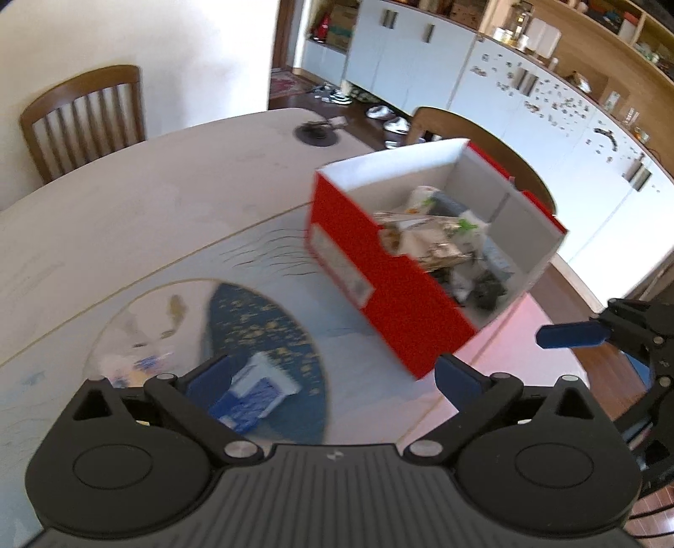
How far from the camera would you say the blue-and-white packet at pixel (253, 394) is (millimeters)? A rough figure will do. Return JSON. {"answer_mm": 251}
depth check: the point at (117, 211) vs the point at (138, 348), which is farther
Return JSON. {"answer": "point at (117, 211)"}
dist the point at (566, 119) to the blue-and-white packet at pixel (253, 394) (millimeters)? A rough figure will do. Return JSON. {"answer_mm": 1908}
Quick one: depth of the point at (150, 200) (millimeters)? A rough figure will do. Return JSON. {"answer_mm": 374}
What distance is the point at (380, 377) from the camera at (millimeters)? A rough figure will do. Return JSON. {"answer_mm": 298}
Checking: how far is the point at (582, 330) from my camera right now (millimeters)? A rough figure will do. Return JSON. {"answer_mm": 165}
